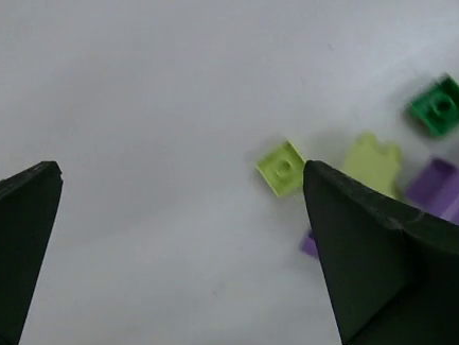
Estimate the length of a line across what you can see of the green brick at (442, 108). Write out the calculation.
Real span ≈ 2.9 cm
Edge pixels: (425, 91), (458, 124)
Apparent span = √((458 − 425)² + (124 − 91)²) = 47 px
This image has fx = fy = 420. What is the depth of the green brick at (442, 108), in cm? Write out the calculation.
Distance = focal length × real span / apparent span = 420 × 2.9 / 47 = 25.9 cm
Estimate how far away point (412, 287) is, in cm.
7.6
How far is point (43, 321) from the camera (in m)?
0.368
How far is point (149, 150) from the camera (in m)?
0.357
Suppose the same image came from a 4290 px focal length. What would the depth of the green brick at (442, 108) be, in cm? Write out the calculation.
Distance = focal length × real span / apparent span = 4290 × 2.9 / 47 = 264.7 cm
